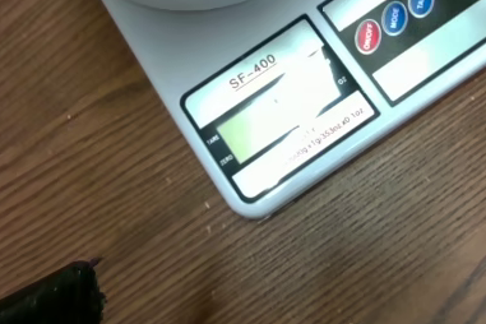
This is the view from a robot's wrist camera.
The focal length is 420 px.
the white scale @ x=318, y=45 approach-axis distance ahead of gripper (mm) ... 109
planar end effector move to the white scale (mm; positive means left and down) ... (-7, -30)
